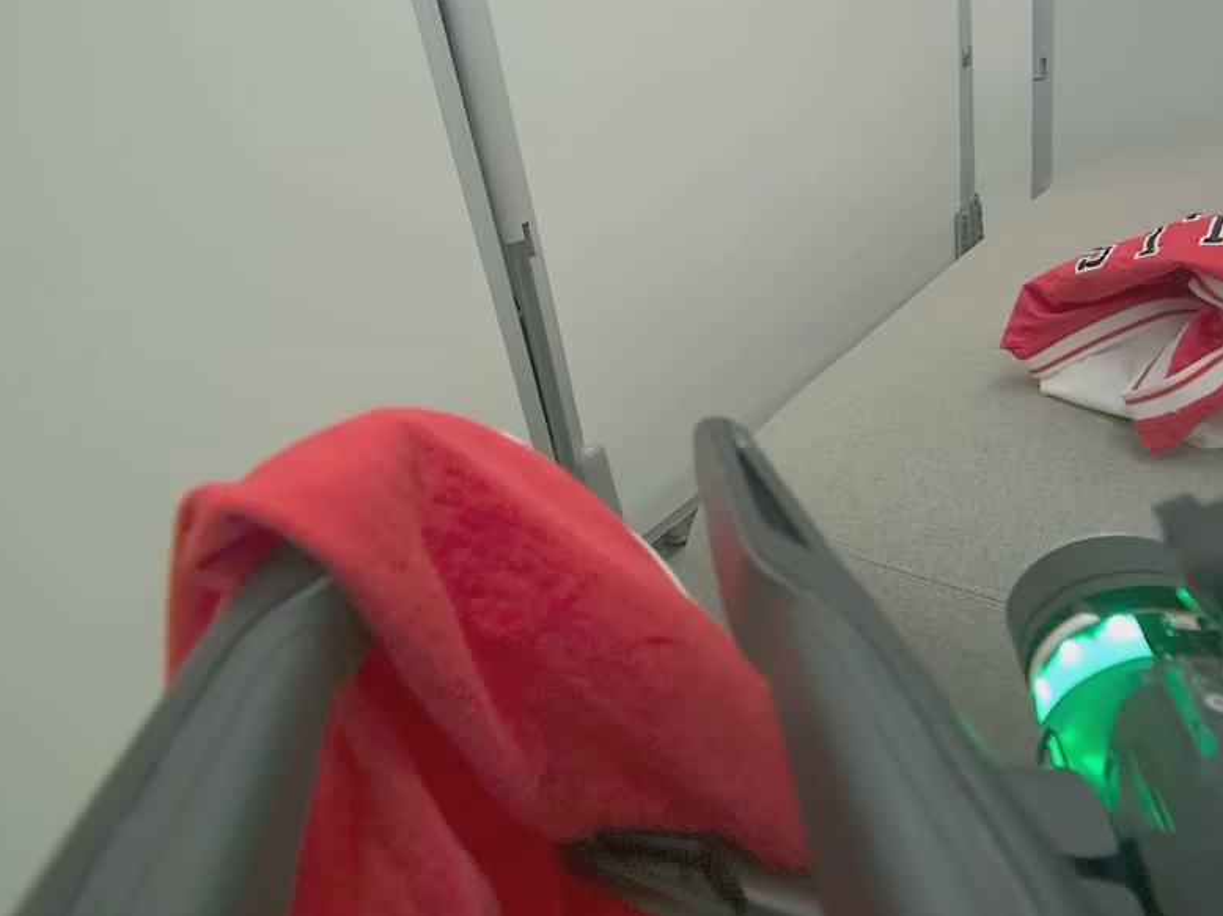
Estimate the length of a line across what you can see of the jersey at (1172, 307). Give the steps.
Actual span ≈ 12.7 cm
Opposite edges: (1167, 224), (1182, 445)
Span in the image = √((1182 - 1167)² + (445 - 224)²) = 222 px
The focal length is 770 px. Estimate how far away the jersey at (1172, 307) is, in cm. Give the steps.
Distance = focal length · actual span / span in the image = 770 · 12.7 / 222 = 44.0 cm
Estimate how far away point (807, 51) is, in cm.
104.3
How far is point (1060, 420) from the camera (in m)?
0.489
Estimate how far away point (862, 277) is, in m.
1.266
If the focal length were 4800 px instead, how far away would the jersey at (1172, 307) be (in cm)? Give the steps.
Distance = focal length · actual span / span in the image = 4800 · 12.7 / 222 = 274.6 cm
